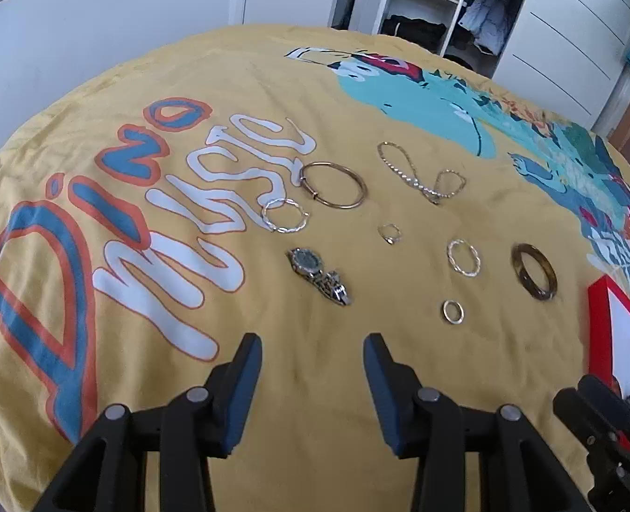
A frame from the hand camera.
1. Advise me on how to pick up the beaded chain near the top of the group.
Pinch it gently and lift slowly so that the thin chain doesn't tangle or snap.
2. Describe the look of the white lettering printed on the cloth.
It is made of rounded, bubbly white letters with a dark reddish outline.
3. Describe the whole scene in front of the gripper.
Several pieces of jewelry, including rings, bracelets and a watch, are spread out on a yellow cloth with colorful printed artwork and lettering. Two dark gripper fingers reach in from the bottom edge. White furniture with some clothing on its shelves stands in the background.
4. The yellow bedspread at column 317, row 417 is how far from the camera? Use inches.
5.7
